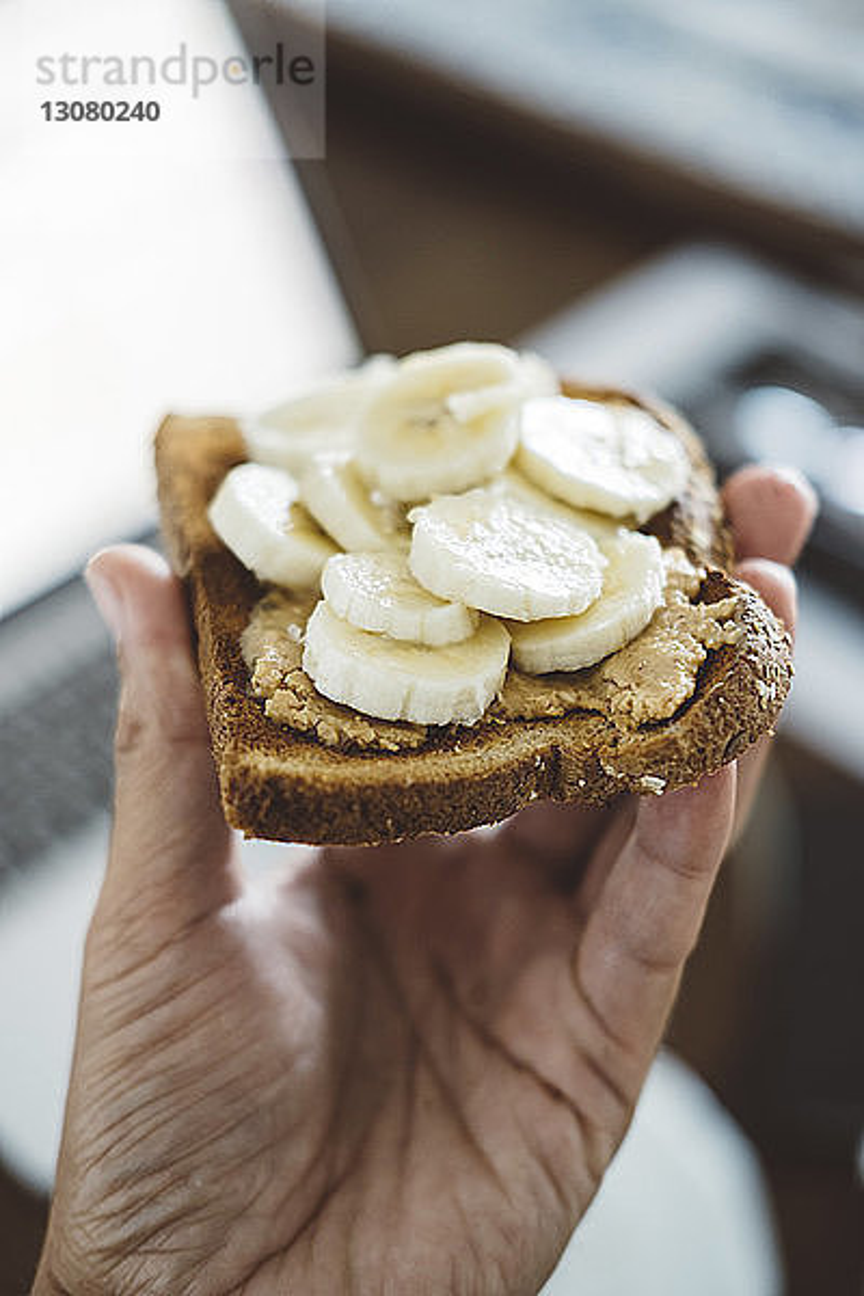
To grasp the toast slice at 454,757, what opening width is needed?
Approx. 0.101m.
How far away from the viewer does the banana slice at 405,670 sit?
Approx. 0.334m.
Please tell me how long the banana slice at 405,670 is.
Approx. 0.035m.
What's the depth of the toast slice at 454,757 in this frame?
Approx. 0.338m.
